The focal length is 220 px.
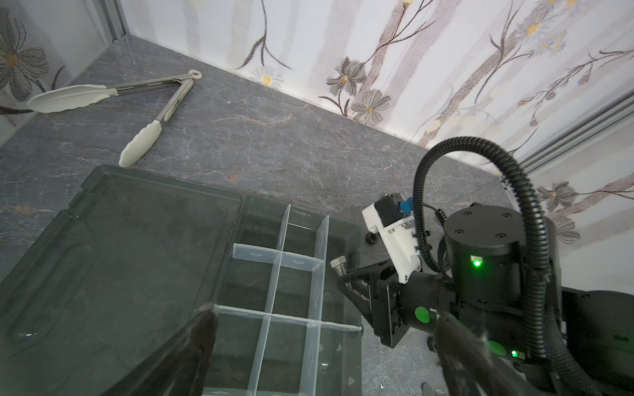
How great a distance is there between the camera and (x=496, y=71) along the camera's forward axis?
547mm

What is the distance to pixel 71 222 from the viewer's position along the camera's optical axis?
278 millimetres

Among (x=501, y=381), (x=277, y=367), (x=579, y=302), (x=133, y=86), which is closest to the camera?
(x=501, y=381)

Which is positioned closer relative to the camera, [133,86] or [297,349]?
[297,349]

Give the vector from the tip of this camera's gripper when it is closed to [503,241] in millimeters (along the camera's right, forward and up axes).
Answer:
(126, 61, 21)

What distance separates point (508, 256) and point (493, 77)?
0.59 metres

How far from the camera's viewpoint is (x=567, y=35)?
486mm

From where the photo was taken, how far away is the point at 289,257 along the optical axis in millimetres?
318

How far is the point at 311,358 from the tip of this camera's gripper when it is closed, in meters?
0.23

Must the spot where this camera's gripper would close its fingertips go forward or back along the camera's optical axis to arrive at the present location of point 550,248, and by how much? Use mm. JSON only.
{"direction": "forward", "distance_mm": 49}

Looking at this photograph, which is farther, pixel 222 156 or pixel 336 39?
pixel 336 39

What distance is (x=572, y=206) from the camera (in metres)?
0.65

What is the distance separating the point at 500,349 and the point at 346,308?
0.21 m

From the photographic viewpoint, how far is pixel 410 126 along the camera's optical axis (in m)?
0.67

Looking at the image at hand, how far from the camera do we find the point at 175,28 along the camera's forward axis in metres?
0.48

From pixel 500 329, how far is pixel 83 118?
590 millimetres

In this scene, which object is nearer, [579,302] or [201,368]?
[201,368]

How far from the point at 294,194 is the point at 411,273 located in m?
0.25

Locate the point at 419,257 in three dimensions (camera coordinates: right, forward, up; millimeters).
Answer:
(110, 258, -67)

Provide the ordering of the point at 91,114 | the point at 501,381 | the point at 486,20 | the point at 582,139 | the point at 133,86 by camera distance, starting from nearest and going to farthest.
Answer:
the point at 501,381, the point at 91,114, the point at 133,86, the point at 486,20, the point at 582,139

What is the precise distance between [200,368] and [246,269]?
10.12 inches

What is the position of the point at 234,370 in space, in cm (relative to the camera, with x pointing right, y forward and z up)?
(-11.0, 27.1, -20.1)

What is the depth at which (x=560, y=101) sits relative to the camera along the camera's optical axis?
0.61 m

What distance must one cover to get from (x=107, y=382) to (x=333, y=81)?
2.035ft

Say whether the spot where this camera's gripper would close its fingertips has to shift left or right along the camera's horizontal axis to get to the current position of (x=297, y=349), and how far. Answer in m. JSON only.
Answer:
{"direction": "left", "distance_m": 0.037}

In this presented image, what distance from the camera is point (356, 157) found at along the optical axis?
544 mm

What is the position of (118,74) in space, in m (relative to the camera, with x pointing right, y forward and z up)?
(-0.382, 0.409, 0.209)
